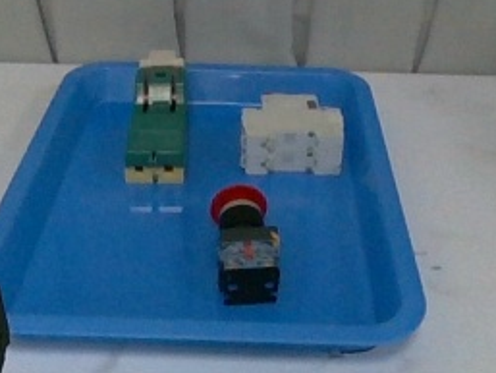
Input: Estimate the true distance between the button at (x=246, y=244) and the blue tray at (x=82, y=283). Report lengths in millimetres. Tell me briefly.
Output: Estimated: 107 mm.
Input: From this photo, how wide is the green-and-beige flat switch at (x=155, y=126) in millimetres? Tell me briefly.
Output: Probably around 42 mm.
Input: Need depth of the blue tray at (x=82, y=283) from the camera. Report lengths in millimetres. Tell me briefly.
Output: 483 mm or so.
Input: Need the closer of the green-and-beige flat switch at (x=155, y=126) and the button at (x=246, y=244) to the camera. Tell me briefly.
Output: Should be the button.
